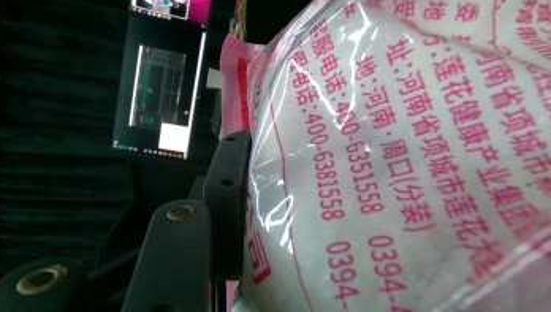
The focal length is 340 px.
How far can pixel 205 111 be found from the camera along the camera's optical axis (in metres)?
1.687

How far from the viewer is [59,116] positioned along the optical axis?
1878 millimetres

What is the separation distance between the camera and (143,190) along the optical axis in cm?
189.6

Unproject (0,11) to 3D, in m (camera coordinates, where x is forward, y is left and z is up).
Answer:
(1.783, 1.417, 0.743)

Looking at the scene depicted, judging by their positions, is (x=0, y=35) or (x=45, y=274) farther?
(x=0, y=35)

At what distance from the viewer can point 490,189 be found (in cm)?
6.6

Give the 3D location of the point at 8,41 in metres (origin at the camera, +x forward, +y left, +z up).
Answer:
(1.812, 1.402, 0.599)

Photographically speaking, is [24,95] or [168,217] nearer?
[168,217]

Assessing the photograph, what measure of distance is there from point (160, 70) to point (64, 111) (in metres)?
0.673

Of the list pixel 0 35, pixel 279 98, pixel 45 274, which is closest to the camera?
pixel 45 274

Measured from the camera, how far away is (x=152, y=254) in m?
0.066

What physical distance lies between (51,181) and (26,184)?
5.81 inches

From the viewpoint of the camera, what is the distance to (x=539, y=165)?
63 millimetres

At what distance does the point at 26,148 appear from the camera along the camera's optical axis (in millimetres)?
1905

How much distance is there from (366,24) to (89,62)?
2.070m

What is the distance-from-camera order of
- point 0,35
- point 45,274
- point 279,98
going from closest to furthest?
point 45,274, point 279,98, point 0,35

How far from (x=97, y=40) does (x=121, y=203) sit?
35.19 inches

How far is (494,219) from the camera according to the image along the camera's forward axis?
0.064 m

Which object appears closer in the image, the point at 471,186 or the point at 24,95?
the point at 471,186

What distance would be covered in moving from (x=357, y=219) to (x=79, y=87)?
6.936 ft

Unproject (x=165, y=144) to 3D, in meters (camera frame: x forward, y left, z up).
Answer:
(1.719, 0.548, 0.055)

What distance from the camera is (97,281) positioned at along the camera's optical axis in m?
0.071

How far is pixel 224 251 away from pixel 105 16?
2.063 metres
